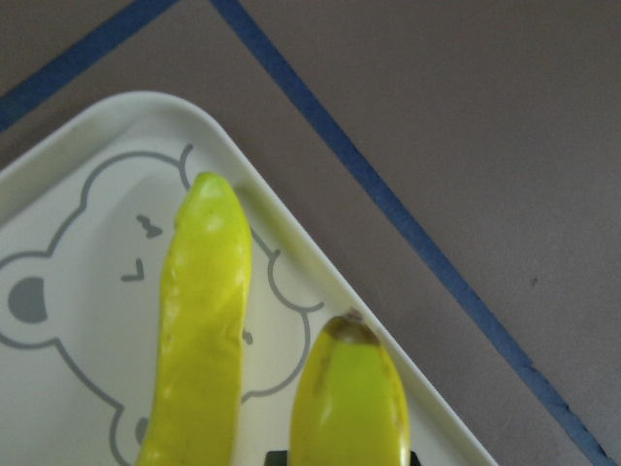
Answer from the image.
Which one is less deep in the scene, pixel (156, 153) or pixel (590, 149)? Pixel (156, 153)
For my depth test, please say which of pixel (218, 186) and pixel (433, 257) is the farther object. Pixel (433, 257)
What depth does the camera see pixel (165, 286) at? 6.0 in
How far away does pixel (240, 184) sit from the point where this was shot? 7.2 in
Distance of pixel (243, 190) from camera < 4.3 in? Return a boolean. False
